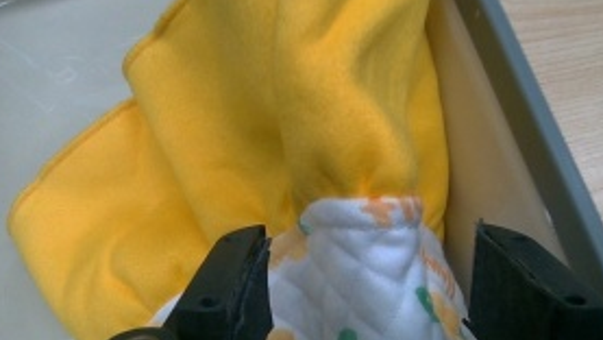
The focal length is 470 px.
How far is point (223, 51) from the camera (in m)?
0.107
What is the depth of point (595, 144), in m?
0.205
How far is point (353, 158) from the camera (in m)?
0.077
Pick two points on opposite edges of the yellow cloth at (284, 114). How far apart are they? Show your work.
Actual size ≈ 14.9 cm
Edge pixels: (13, 207), (432, 65)
Size in pixels = √((432 - 13)² + (207 - 65)²) = 442 px
